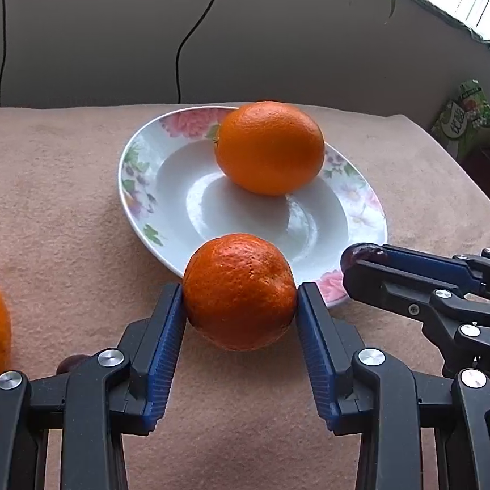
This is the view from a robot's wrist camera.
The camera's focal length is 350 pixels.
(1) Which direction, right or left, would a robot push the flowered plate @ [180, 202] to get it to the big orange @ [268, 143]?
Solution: right
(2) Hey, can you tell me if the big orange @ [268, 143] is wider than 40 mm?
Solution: yes
